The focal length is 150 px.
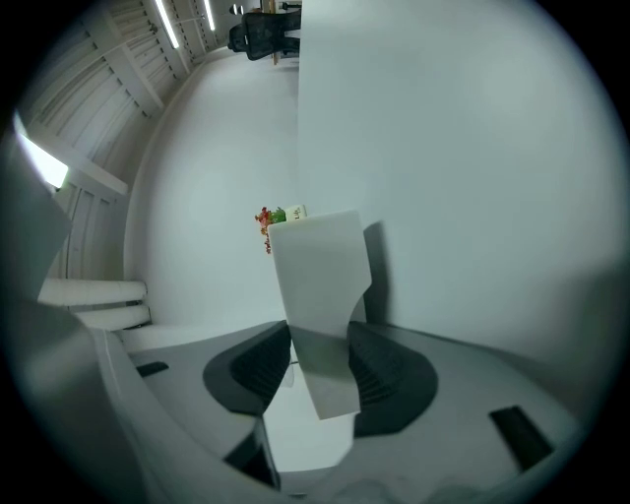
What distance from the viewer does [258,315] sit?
102.3 cm

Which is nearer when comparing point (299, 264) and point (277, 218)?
point (299, 264)

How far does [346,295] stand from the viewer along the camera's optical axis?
0.337ft

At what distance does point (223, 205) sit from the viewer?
1.060m

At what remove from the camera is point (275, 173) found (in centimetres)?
109.0

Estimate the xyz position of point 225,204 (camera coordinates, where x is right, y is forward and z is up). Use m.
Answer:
(-0.728, 1.063, 0.365)

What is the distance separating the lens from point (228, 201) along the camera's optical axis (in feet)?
3.497

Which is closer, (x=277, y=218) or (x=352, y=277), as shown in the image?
(x=352, y=277)

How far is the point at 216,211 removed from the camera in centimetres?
105.0

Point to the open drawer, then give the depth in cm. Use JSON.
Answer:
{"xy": [317, 286], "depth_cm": 10.1}

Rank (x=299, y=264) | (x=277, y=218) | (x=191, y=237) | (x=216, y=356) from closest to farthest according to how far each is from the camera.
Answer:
1. (x=216, y=356)
2. (x=299, y=264)
3. (x=277, y=218)
4. (x=191, y=237)

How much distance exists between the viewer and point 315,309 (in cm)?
10.1

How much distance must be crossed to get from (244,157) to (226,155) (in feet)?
0.576

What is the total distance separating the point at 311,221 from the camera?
10.2cm

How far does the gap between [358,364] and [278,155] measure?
139.2 cm

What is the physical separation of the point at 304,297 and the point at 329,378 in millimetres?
77

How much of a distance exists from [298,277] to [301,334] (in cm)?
4.4

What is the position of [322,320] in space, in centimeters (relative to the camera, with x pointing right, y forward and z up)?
(0.5, 10.1, -5.2)
